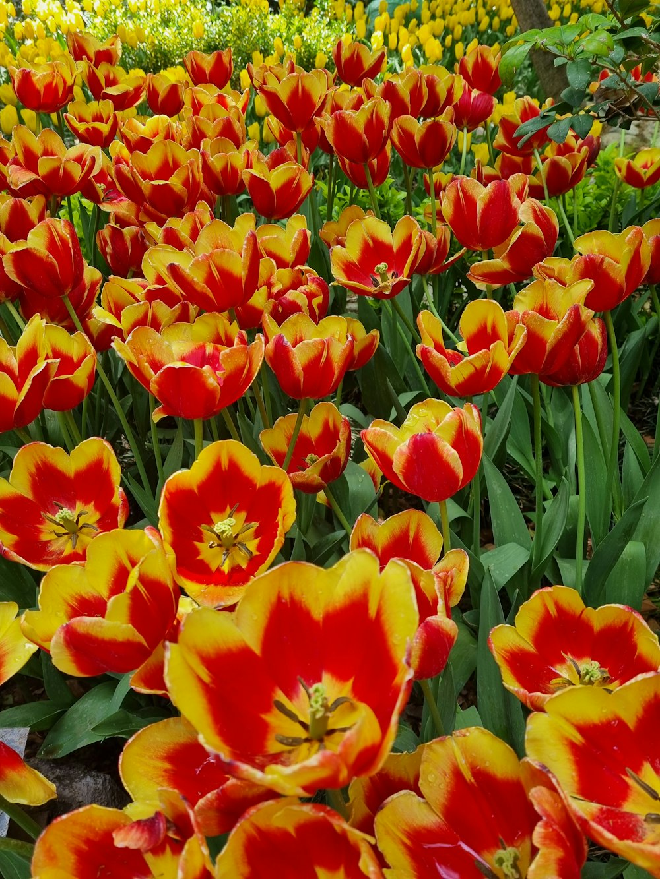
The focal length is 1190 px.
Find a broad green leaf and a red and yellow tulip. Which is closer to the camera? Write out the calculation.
Broad green leaf: pixel (490, 678), depth ≈ 65.8 cm
Red and yellow tulip: pixel (301, 673), depth ≈ 50.0 cm
Depths: 50.0 < 65.8
Answer: red and yellow tulip
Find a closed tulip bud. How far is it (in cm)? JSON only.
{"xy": [429, 449], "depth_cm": 61.4}
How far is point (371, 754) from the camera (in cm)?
44.6
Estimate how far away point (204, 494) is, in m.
0.618
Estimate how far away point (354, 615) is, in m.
0.488
